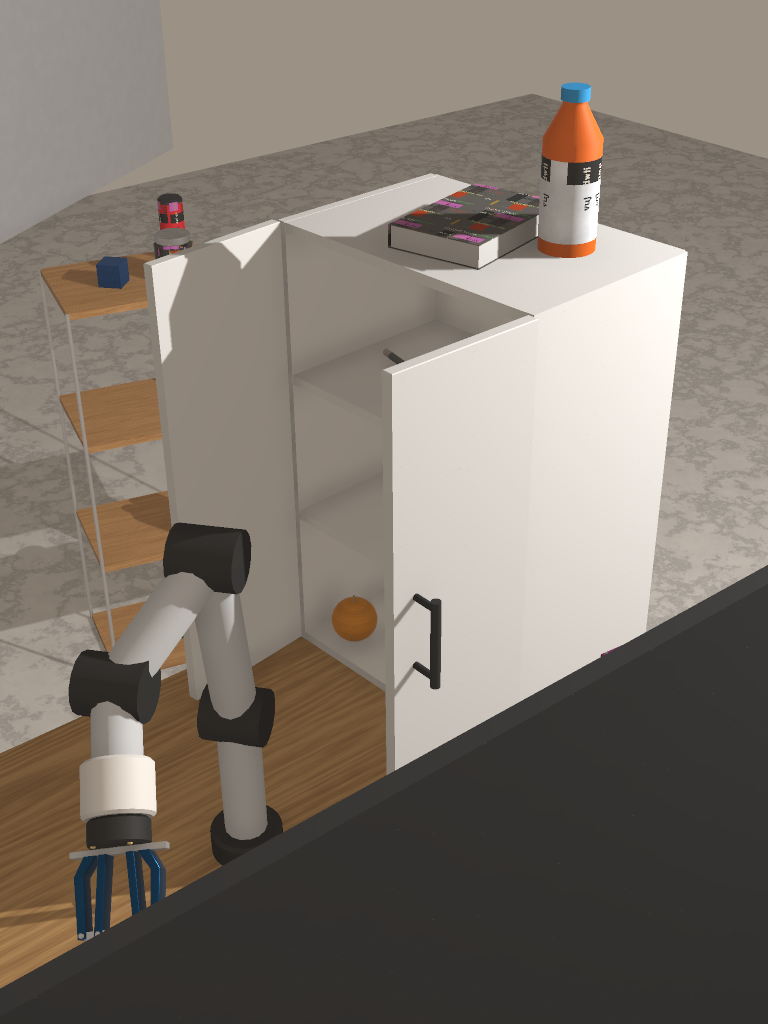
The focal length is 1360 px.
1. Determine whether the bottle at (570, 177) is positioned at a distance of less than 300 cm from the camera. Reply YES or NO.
YES
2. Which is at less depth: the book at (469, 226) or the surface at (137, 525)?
the book at (469, 226)
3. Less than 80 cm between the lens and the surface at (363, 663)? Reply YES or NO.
NO
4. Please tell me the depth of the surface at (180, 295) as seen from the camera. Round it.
about 148 cm
